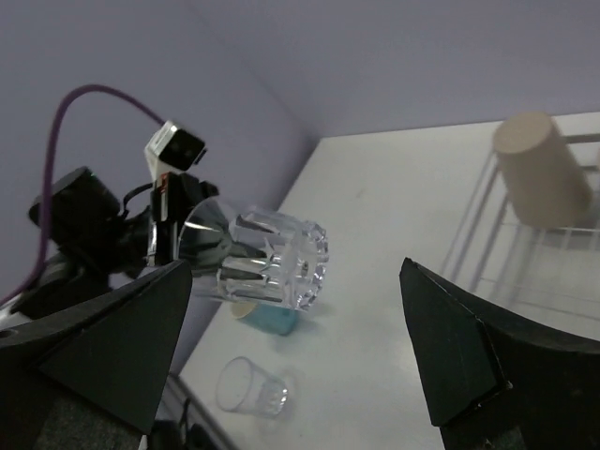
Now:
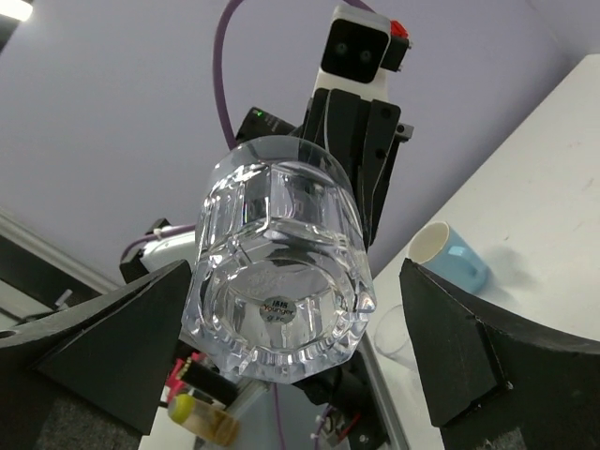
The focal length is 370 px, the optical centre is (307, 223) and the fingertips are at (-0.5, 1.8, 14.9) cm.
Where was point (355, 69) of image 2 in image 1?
[180, 161]
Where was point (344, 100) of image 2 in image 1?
[192, 181]
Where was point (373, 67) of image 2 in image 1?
[190, 161]
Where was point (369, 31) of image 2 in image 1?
[195, 139]
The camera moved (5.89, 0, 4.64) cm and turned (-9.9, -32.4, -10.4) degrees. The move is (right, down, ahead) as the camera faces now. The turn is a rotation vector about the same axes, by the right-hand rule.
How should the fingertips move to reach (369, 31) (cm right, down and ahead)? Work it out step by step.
In image 1: (195, 139)
Lens distortion: small
Corrected for the turn = (195, 139) rotated by (9.9, 32.4, 10.4) degrees = (434, 66)
Disparity in x = 434 − 369 = 65 px
Pixels from centre = 434 − 307 = 127 px
Depth = (focal length × move right − pixels from centre × move ahead) ÷ disparity = (370 × 5.89 − 127 × 4.64) ÷ 65 = (2179.3 − 589.28) ÷ 65 = 1590.02 ÷ 65 = 24.5 cm
Right of the camera ≈ 4.2 cm
Down from the camera ≈ -12.9 cm
Offset = (right, down, depth) − fingertips = (4.2, -12.9, 24.5) − (-0.5, 1.8, 14.9) = (4.7, -14.7, 9.6) cm
Between the fingers? no
